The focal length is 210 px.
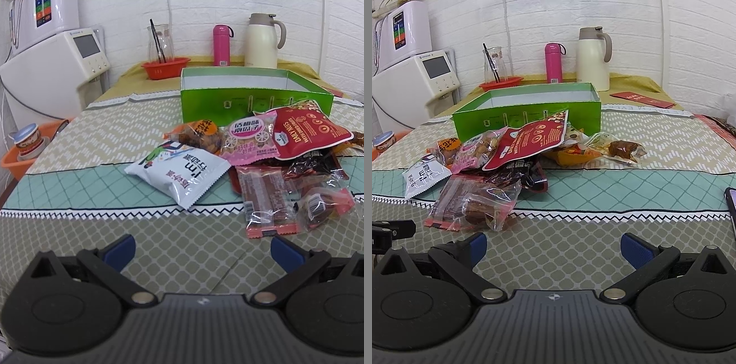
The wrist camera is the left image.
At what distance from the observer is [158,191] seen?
0.771 feet

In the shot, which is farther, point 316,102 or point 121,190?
point 316,102

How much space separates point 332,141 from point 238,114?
16.0 cm

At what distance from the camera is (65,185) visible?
264 millimetres

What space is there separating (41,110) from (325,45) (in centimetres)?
125.7

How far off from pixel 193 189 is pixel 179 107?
0.28 meters

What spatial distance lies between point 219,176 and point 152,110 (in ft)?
0.91

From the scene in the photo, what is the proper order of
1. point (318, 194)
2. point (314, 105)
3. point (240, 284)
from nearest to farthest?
1. point (240, 284)
2. point (318, 194)
3. point (314, 105)

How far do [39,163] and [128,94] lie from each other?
1.142 ft

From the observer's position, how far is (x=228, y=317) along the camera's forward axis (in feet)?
0.16

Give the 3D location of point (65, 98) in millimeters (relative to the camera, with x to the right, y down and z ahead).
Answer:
(-446, -311, 649)

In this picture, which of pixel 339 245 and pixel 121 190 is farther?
pixel 121 190

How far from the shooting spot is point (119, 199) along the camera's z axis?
0.759 feet

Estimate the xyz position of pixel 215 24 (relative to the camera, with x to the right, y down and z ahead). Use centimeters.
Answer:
(11.5, -63.9, 65.7)

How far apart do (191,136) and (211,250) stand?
5.68 inches

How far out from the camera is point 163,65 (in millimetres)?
620

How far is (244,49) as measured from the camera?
0.71 meters

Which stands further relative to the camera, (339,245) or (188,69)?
(188,69)

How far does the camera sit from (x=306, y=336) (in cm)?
3.5

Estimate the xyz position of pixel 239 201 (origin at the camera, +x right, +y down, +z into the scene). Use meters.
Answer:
(0.059, 0.020, 0.209)

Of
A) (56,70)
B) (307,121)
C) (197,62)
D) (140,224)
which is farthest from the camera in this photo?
(197,62)

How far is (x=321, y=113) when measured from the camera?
25.0 centimetres

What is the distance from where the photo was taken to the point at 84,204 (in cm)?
23.1
